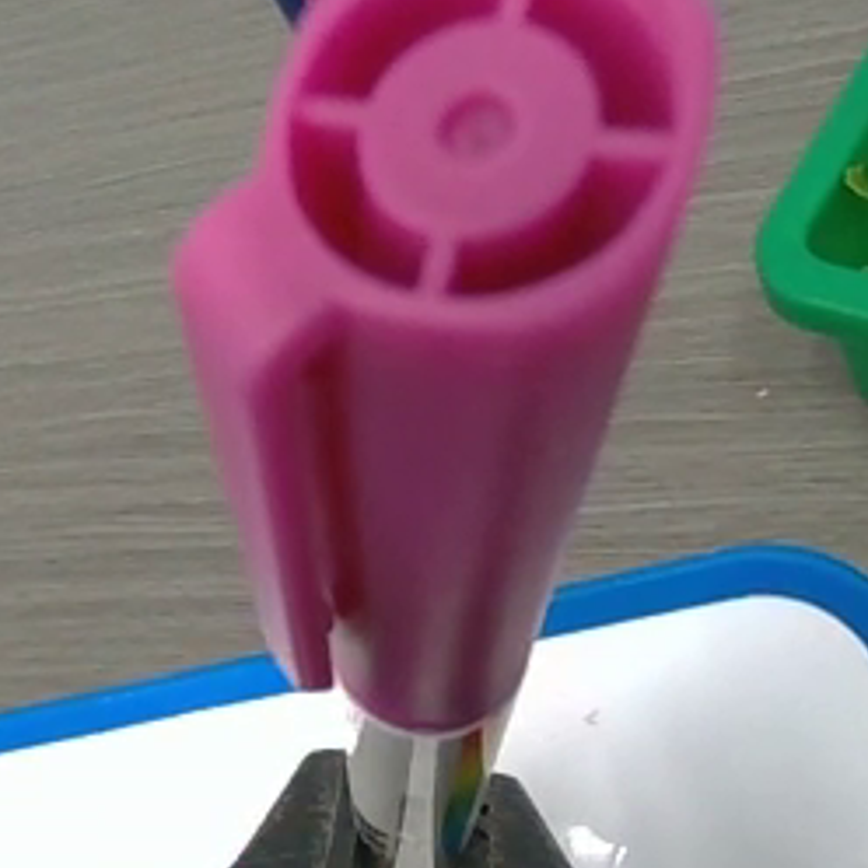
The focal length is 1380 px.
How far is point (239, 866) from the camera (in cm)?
11.2
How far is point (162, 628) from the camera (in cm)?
39.2
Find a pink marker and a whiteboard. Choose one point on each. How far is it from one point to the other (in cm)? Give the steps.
Pink marker: pixel (414, 302), depth ≈ 4.5 cm
Whiteboard: pixel (726, 743), depth ≈ 17.8 cm
Offset in the image plane ≈ 4.5 cm
Depth offset = 17.8 − 4.5 = 13.3 cm
Straight-line distance = √(offset in the image plane² + depth offset²) = √(4.5² + 13.3²) = 14.0 cm
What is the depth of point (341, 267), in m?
0.045
